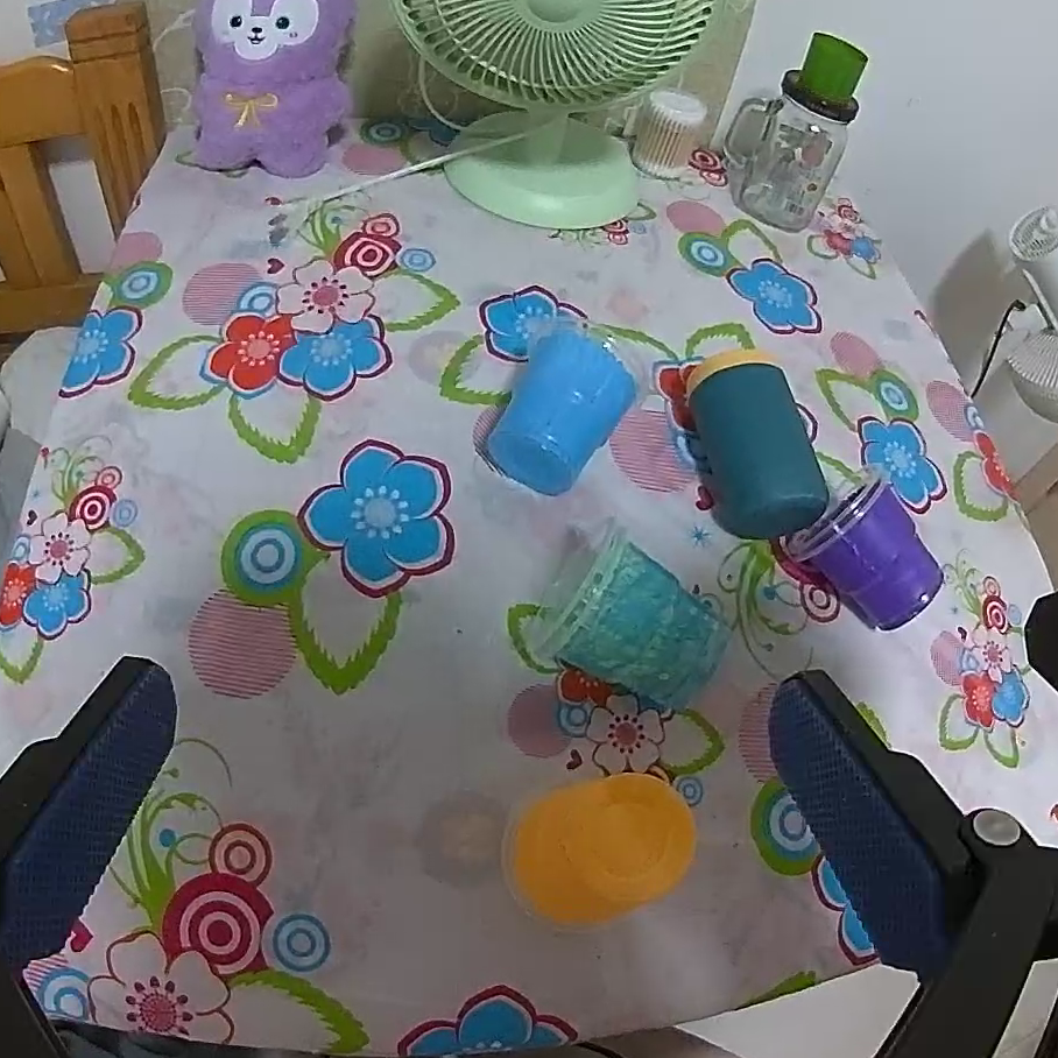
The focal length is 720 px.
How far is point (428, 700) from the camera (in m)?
0.337
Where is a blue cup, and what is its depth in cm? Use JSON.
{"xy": [561, 410], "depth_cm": 37.8}
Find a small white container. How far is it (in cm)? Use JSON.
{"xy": [668, 131], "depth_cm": 58.3}
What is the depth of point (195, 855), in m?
0.278
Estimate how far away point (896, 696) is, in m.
0.353
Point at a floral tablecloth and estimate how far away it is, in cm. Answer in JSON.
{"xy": [252, 509], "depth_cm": 38.7}
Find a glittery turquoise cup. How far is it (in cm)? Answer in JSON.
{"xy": [636, 620], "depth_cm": 30.6}
